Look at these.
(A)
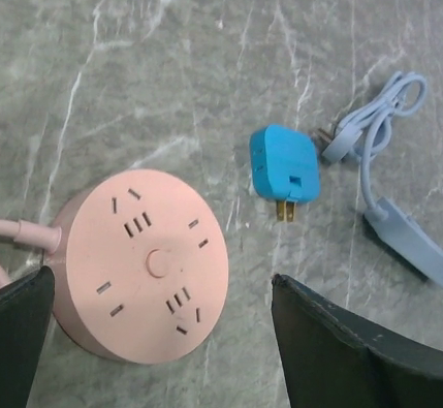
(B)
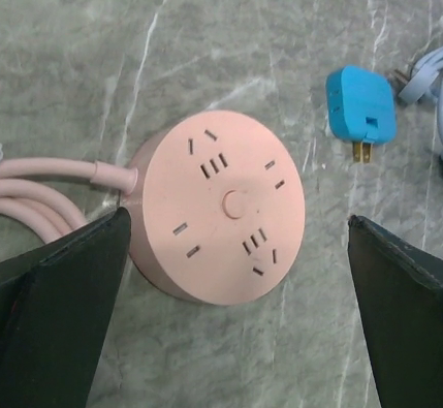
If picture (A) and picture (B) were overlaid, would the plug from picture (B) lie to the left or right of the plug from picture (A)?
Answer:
Right.
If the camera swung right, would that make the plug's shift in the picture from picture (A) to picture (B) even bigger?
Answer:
No.
